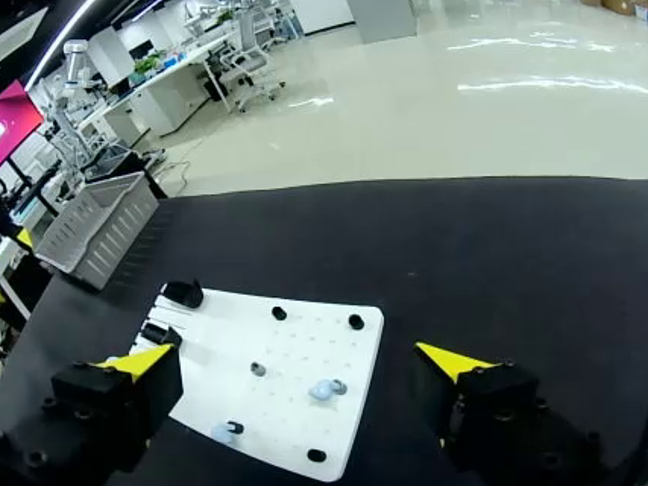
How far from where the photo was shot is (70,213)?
0.641m

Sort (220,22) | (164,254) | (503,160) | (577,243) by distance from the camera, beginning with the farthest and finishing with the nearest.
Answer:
(220,22), (503,160), (164,254), (577,243)

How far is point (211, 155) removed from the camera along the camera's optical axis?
253.3 centimetres

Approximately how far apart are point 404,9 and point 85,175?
3.725 metres

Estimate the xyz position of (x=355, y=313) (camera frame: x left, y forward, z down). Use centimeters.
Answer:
(-3.0, 29.0, 6.5)

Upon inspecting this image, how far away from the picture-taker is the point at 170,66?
11.161 feet

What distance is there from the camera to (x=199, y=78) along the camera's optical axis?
12.096ft

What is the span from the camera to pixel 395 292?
11.54 inches

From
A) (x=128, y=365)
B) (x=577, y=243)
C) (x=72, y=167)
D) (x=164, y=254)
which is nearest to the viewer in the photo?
(x=128, y=365)

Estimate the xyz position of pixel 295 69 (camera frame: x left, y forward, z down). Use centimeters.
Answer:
(32.0, 341.5, -206.8)

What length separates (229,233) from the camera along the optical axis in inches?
17.21

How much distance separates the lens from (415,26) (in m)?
3.032

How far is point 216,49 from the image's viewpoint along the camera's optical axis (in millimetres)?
3143

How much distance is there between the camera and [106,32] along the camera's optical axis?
13.374 feet

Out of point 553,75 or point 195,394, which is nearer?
point 195,394

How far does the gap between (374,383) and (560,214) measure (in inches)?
10.24

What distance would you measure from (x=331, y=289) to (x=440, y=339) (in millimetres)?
120

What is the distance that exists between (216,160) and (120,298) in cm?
220.7

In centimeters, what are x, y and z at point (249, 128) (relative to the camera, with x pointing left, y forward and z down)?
(64.0, 262.4, -100.1)

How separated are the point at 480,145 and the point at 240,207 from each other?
4.904 ft

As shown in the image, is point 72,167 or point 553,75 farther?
point 72,167

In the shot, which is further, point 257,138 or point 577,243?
point 257,138

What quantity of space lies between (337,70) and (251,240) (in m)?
3.038
